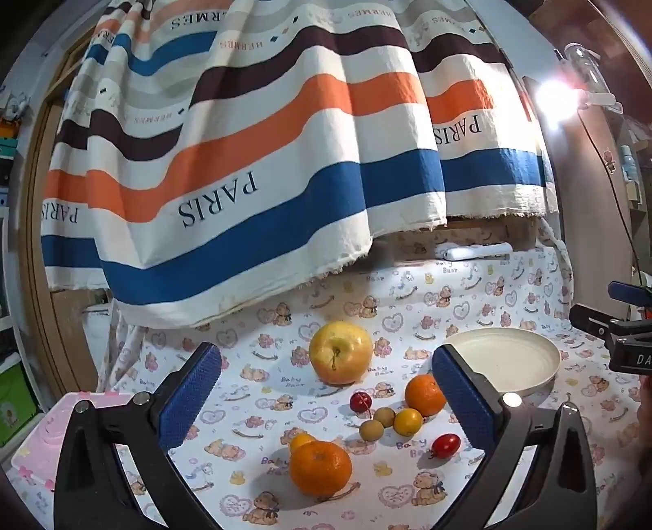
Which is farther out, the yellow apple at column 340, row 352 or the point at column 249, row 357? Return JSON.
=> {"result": "point at column 249, row 357"}
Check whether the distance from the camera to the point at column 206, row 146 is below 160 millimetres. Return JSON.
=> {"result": false}
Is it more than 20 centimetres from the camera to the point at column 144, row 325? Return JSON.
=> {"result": true}
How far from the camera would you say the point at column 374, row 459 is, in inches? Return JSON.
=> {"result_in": 7.1}
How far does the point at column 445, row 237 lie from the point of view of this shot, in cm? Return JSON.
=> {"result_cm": 50.9}
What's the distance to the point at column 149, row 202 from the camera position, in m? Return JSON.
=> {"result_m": 0.309}
